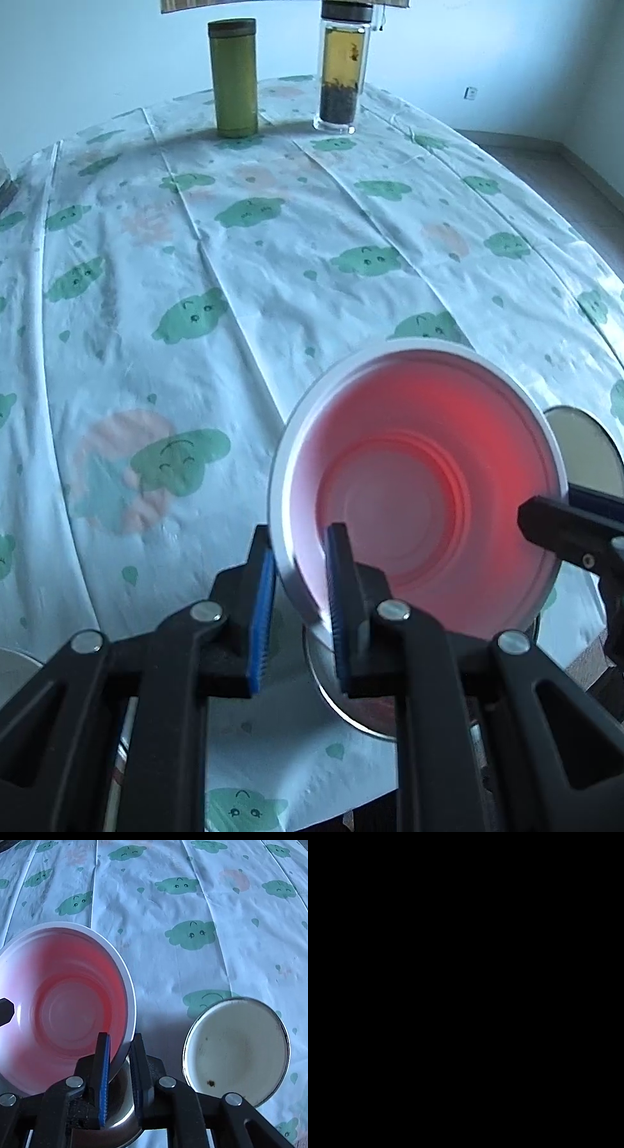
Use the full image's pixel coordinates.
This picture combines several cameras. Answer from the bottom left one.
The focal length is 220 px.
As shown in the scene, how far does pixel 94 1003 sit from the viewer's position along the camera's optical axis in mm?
161

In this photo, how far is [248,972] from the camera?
250mm

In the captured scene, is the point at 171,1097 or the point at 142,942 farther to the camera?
the point at 142,942

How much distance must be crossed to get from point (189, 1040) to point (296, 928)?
0.24m

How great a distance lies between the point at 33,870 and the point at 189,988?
0.41 m

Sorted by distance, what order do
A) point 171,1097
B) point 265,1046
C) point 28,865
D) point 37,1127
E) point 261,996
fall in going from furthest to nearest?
point 28,865, point 261,996, point 265,1046, point 171,1097, point 37,1127

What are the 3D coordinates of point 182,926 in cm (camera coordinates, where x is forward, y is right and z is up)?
(27.8, 3.9, 8.9)

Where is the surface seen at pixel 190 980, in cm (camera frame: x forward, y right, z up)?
(25.3, 4.3, 1.5)

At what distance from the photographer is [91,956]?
0.14m

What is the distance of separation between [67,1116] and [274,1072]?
187mm

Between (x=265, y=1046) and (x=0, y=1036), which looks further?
(x=265, y=1046)

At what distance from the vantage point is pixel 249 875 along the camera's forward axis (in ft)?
0.99

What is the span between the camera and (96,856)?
34.5 centimetres

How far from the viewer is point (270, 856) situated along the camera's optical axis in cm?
31.7

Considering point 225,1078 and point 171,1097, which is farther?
point 225,1078

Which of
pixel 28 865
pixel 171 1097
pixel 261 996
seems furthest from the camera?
pixel 28 865

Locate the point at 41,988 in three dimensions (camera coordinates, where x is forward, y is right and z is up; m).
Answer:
(0.158, -0.089, 0.004)

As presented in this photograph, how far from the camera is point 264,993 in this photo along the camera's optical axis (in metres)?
0.24

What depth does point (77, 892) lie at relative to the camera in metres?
0.32

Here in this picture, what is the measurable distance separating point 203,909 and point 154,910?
2.78 inches

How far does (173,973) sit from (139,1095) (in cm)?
19.3

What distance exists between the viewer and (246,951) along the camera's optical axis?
0.849 ft

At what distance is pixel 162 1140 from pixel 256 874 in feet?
1.32
